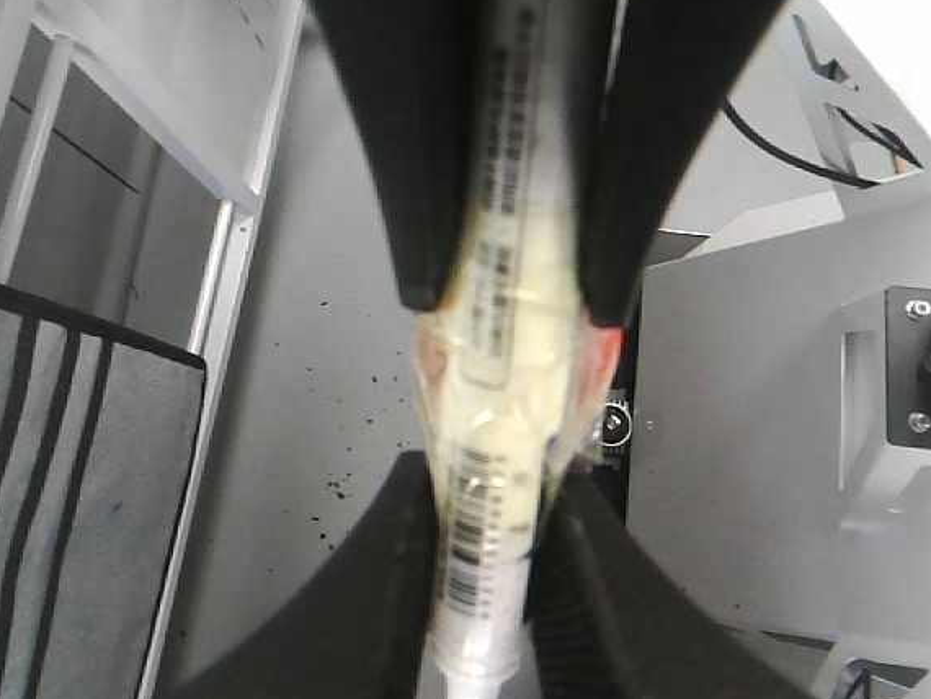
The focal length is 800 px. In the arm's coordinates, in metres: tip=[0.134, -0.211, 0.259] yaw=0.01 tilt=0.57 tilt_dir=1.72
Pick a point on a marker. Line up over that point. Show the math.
Marker: at (497, 399)
Where the gripper would land: (486, 513)
Gap right in the picture ≈ 0.002 m
Gap up in the picture ≈ 0.015 m
Picture right, in the arm's axes = (cos(yaw), sin(yaw)) = (cos(0.01), sin(0.01)) = (1.000, 0.010)
Picture up, in the arm's axes = (-sin(yaw), cos(yaw)) = (-0.010, 1.000)
Move = gap right × picture right + gap up × picture up = 0.002 × (1.000, 0.010) + 0.015 × (-0.010, 1.000) = (0.002, 0.015) m
New position = tip + move = (0.134, -0.211) + (0.002, 0.015) = (0.136, -0.196) m
Distance to move = √(0.002² + 0.015²) = 0.015 m
Lined up before moving (within 0.02 m)? 0.015 < 0.02, so yes
